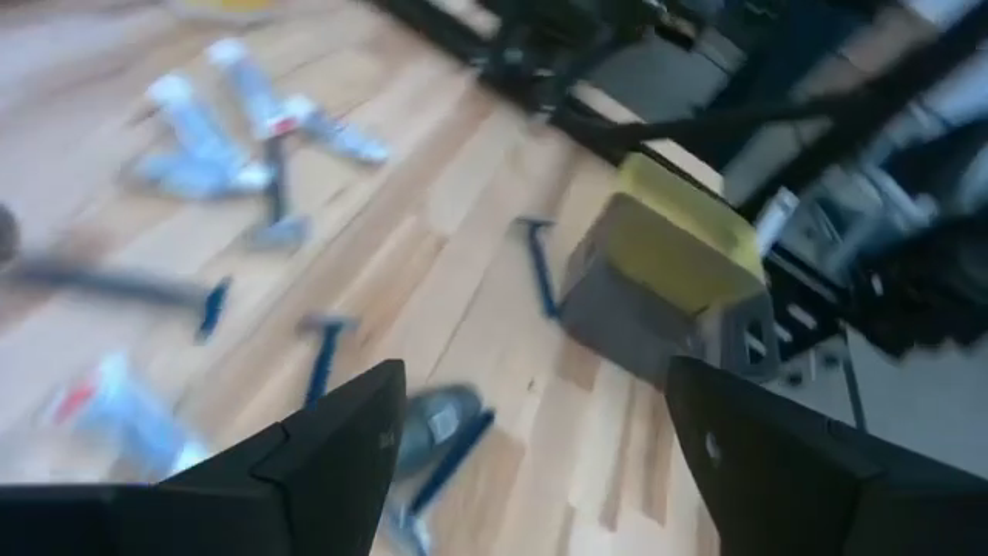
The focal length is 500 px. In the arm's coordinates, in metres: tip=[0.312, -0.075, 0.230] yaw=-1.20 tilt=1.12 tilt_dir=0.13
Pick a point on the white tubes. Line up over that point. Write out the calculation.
White tubes: at (201, 132)
Where the gripper would land: below the image
Gap right in the image ≈ -0.165 m
Gap up in the image ≈ 0.293 m
Image right, in the arm's axes = (cos(yaw), sin(yaw)) = (cos(-1.20), sin(-1.20)) = (0.362, -0.932)
Image up, in the arm's axes = (-sin(yaw), cos(yaw)) = (0.932, 0.362)
Move = gap right · image right + gap up · image up = -0.165 · (0.362, -0.932) + 0.293 · (0.932, 0.362) = (0.213, 0.260) m
Target = tip + move = (0.312, -0.075) + (0.213, 0.260) = (0.525, 0.185) m
Length of the move = √(0.213² + 0.260²) = 0.336 m
Lined up before the move (within 0.02 m)? 0.336 ≥ 0.02, so no
